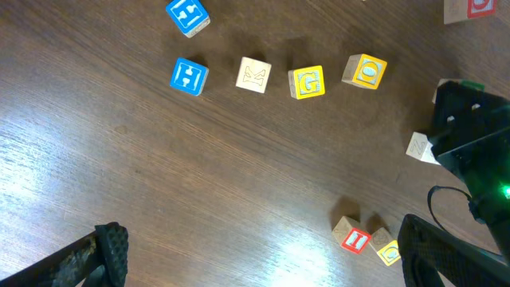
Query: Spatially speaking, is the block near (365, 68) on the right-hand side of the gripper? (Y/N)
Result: Y.
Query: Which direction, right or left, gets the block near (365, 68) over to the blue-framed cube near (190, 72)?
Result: left
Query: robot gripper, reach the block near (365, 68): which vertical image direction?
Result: up
